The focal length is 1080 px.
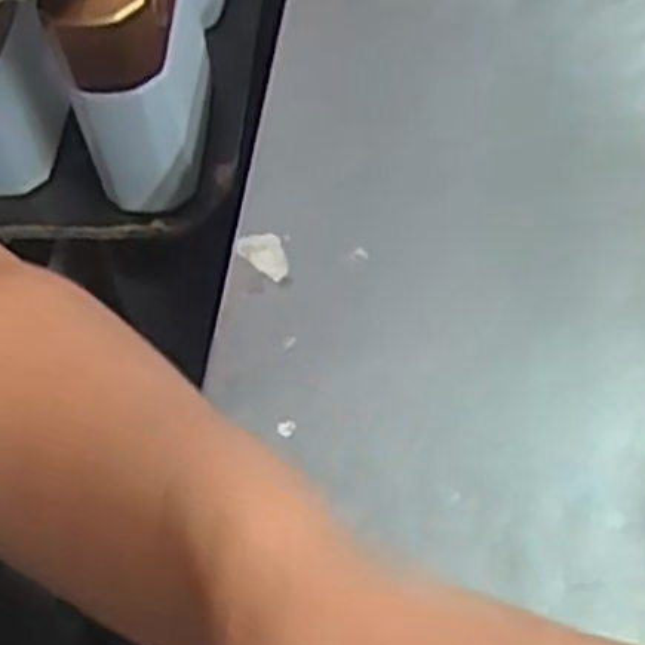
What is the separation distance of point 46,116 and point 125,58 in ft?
0.330

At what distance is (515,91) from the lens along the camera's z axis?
455 millimetres

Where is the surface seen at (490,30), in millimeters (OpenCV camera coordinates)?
(70, -123, 464)

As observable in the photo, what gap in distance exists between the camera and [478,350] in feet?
1.322

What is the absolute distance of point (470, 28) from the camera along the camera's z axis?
468mm

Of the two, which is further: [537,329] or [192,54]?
[192,54]

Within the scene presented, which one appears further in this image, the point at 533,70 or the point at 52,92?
the point at 52,92

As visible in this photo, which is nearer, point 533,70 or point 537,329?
point 537,329

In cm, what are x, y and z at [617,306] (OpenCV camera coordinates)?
(10.7, -0.6, 40.0)

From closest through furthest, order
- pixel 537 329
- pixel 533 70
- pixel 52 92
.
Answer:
1. pixel 537 329
2. pixel 533 70
3. pixel 52 92

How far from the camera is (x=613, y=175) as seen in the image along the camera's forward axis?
0.430 m

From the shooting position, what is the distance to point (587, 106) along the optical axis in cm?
44.2

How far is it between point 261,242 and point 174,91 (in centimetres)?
16.5

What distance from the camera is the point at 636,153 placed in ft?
1.418

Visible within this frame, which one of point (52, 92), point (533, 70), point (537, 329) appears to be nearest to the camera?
point (537, 329)

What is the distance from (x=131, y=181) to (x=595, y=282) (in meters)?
0.266

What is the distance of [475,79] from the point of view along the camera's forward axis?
461 mm

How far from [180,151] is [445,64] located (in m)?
0.163

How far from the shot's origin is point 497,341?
403mm

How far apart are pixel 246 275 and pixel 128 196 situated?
0.627 feet

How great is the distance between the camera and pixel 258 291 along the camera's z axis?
41.1 cm

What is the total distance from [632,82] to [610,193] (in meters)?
0.052

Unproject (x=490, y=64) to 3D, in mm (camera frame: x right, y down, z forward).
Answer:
(70, -108, 460)
